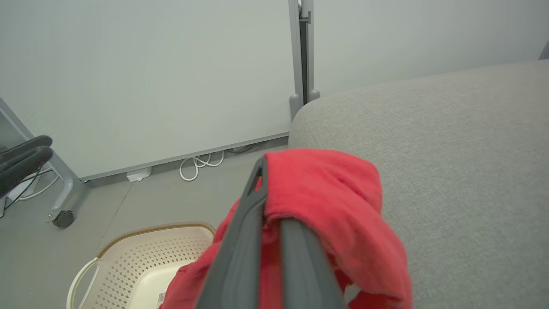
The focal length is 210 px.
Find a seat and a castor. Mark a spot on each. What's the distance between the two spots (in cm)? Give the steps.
Seat: at (450, 171), depth ≈ 24.8 cm
Castor: at (64, 219), depth ≈ 73.5 cm
Difference in the image plane ≈ 100.6 cm
Depth difference = 73.5 − 24.8 = 48.7 cm
Distance = √(difference in the image plane² + depth difference²) = √(100.6² + 48.7²) = 111.8 cm
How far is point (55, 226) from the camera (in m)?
0.76
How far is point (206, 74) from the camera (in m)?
0.69
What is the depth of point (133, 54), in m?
0.62
